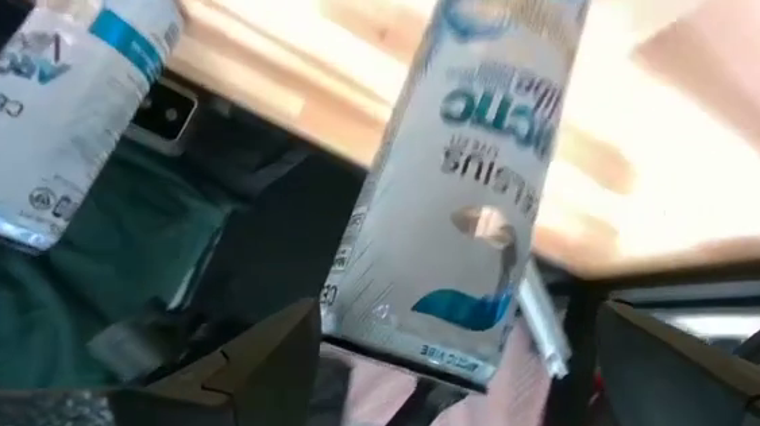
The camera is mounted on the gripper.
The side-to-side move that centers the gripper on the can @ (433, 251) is 0.8 cm left.
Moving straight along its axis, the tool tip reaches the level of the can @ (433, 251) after 1.3 cm.
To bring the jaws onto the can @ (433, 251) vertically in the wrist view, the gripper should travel 1.3 cm up.
